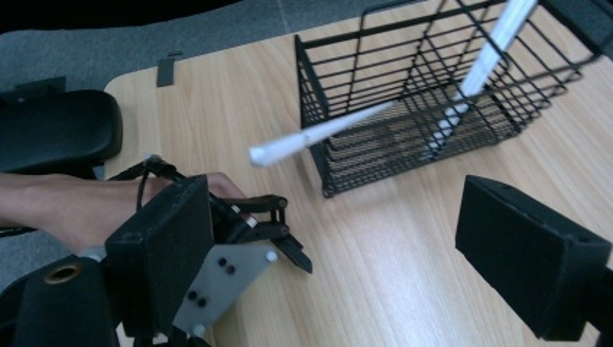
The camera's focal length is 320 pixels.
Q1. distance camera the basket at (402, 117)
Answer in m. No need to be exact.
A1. The basket at (402, 117) sits about 0.20 m away.

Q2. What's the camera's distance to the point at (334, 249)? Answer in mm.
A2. Somewhere near 288 mm.

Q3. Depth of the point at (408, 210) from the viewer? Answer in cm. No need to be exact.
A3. 30 cm.

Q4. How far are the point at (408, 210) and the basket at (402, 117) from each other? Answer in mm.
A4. Roughly 132 mm in a straight line.

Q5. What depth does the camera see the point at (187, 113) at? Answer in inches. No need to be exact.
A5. Looks like 14 in.

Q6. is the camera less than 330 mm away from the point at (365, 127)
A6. yep

